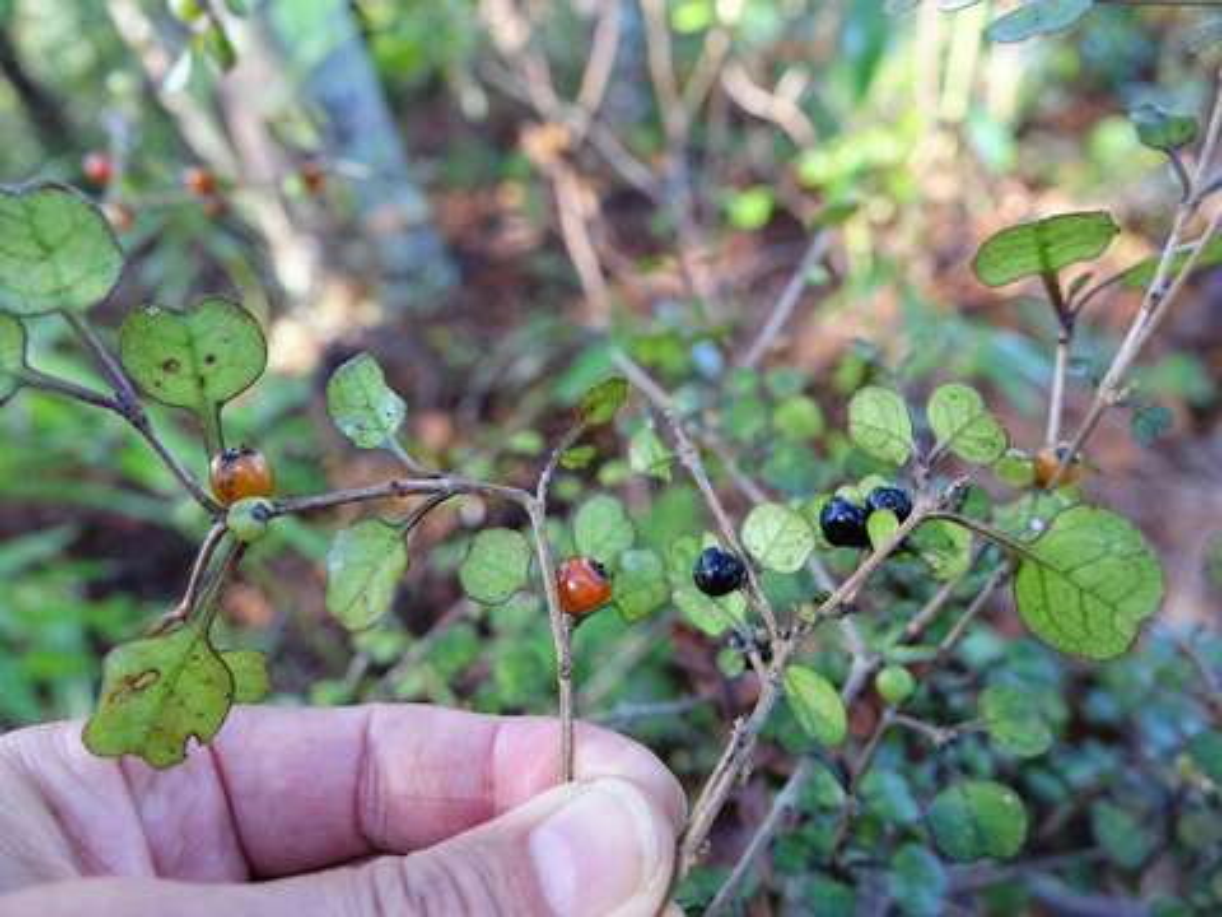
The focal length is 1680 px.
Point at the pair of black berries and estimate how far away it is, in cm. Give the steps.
Location: (854, 515)
Opposite edges: (823, 533), (907, 495)
Apparent size = sqrt((907 - 823)^2 + (533 - 495)^2) = 92 px
Real size ≈ 1.3 cm
Distance = focal length * real size / apparent size = 1680 * 1.3 / 92 = 23.7 cm
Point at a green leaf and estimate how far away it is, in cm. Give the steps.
Location: (1088, 584)
Opposite edges: (1070, 650), (1106, 510)
Apparent size = sqrt((1106 - 1070)^2 + (650 - 510)^2) = 145 px
Real size ≈ 1.9 cm
Distance = focal length * real size / apparent size = 1680 * 1.9 / 145 = 22.0 cm
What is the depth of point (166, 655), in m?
0.21
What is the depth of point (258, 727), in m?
0.28
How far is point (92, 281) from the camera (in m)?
0.21
